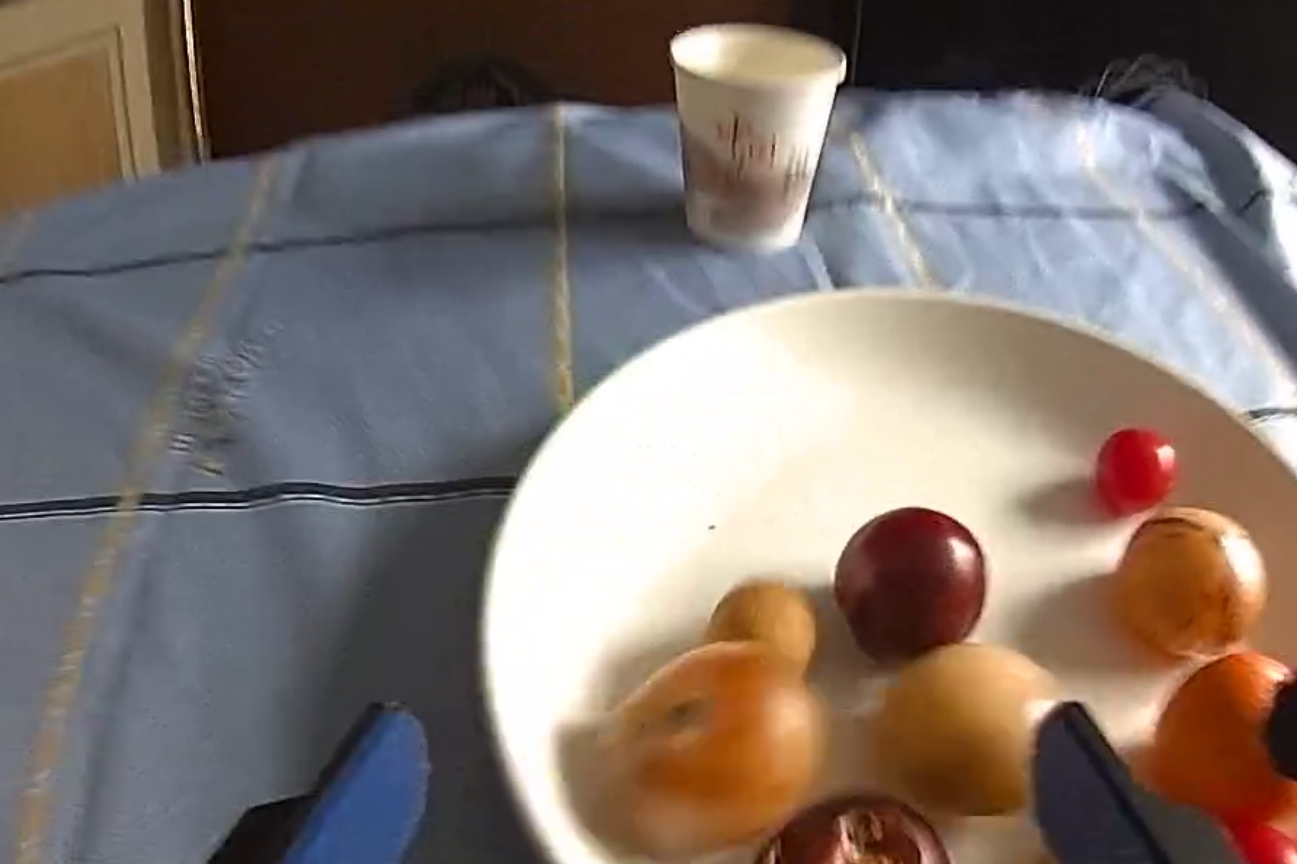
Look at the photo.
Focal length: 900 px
I need the orange-brown fruit near 723,745 at the round tan fruit near 963,723. Do I move it left or right in the picture?
A) right
B) left
A)
Does the paper cup measure over 100 mm across?
A) Yes
B) No
B)
To drag the paper cup across to the white plate near 809,425, does it go up or down in the image?
A) up
B) down
B)
depth check: moving the paper cup to the orange-brown fruit near 723,745, does it go closer to the camera or farther from it?
A) closer
B) farther
A)
Relative to the orange-brown fruit near 723,745, where is the white plate near 809,425 along the camera's left/right, up/down and forward/back axes?
A) left: 28 mm, up: 72 mm and forward: 111 mm
B) right: 28 mm, up: 72 mm and forward: 111 mm
C) left: 28 mm, down: 72 mm and forward: 111 mm
D) right: 28 mm, down: 72 mm and forward: 111 mm
B)
which way does the round tan fruit near 963,723 need to move to get to the paper cup? left or right?
A) left
B) right
A)
